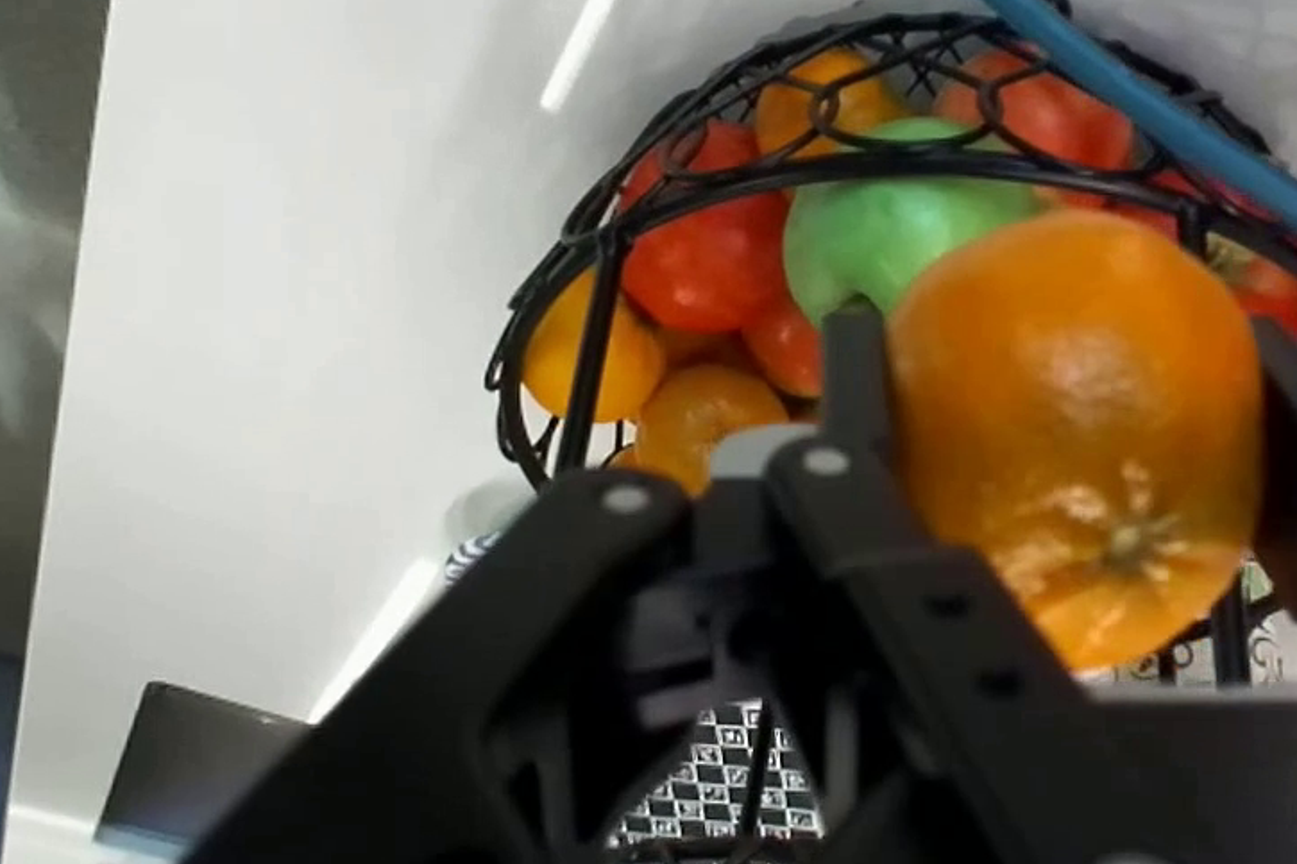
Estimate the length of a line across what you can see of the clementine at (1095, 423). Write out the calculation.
Physical size: about 4.8 cm
Edges: (936, 262), (1238, 568)
Size in the image = sqrt((1238 - 936)^2 + (568 - 262)^2) = 430 px
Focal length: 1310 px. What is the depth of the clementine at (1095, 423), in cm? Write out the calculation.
Depth = focal length * physical size / size in the image = 1310 * 4.8 / 430 = 14.6 cm
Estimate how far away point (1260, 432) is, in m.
0.150
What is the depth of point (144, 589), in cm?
87.2
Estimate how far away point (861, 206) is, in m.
0.349
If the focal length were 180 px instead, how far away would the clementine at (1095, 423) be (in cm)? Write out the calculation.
Depth = focal length * physical size / size in the image = 180 * 4.8 / 430 = 2.0 cm
